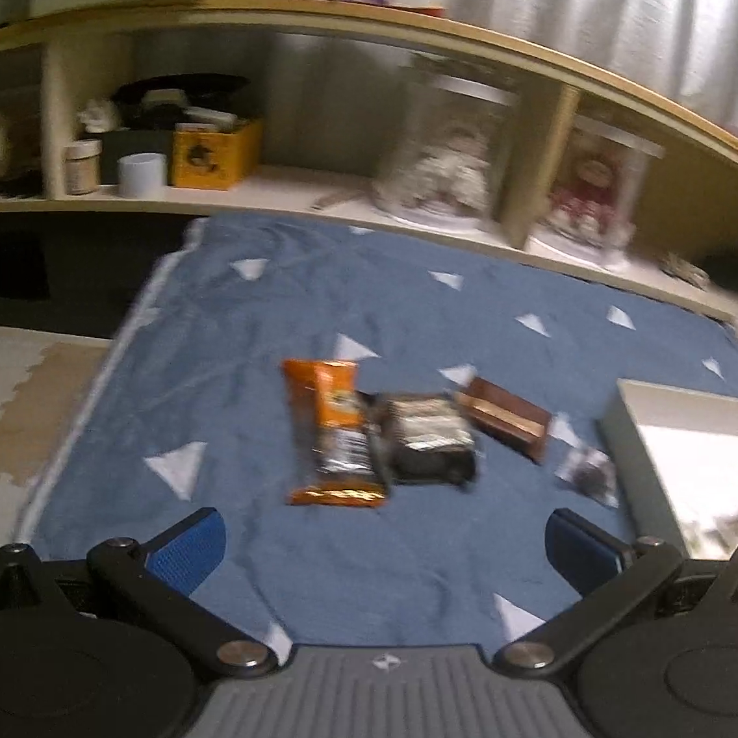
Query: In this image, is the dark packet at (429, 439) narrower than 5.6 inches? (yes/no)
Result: Yes.
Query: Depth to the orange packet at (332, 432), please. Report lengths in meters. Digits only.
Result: 0.312
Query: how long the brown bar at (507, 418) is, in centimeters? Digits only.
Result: 8.4
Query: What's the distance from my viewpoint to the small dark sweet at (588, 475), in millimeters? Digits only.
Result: 363
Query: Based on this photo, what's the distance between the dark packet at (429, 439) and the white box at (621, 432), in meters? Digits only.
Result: 0.191
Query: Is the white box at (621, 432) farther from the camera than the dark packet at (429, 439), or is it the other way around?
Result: white box
